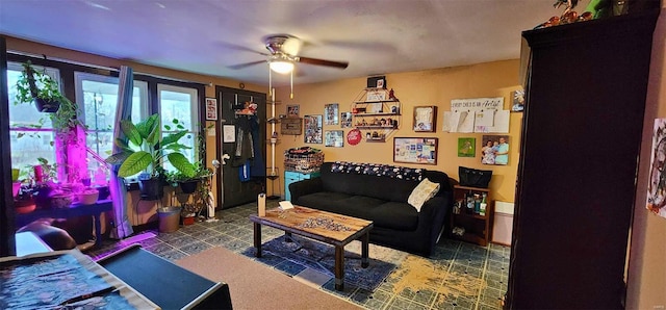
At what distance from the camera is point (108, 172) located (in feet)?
11.0

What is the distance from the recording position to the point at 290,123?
5285mm

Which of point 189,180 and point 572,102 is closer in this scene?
point 572,102

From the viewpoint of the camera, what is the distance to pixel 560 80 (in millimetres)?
927

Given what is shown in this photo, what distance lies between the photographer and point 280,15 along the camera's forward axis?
201 cm

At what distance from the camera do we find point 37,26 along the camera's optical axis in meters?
2.30

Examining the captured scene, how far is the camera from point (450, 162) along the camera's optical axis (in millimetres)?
3756

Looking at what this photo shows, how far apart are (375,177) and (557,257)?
10.2 feet

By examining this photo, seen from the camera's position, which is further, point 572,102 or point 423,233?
point 423,233

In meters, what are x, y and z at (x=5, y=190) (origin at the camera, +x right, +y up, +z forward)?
(-1.27, -0.14, 1.09)

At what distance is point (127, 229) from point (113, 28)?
7.71ft

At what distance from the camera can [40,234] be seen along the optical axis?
2010 millimetres

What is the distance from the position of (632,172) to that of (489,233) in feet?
9.40

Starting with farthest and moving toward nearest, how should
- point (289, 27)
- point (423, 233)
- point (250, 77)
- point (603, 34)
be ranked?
point (250, 77) → point (423, 233) → point (289, 27) → point (603, 34)

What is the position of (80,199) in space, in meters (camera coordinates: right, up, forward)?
(-2.67, -0.47, 2.98)

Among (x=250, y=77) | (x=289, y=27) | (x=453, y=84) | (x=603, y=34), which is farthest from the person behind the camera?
(x=250, y=77)

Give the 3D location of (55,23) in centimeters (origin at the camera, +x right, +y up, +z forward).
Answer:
(-220, 104, 223)

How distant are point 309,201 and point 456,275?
1.97m

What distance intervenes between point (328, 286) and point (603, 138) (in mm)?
2186

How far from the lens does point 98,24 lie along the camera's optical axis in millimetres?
2238

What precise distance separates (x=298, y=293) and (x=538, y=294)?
1.81 m

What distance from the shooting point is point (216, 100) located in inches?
177
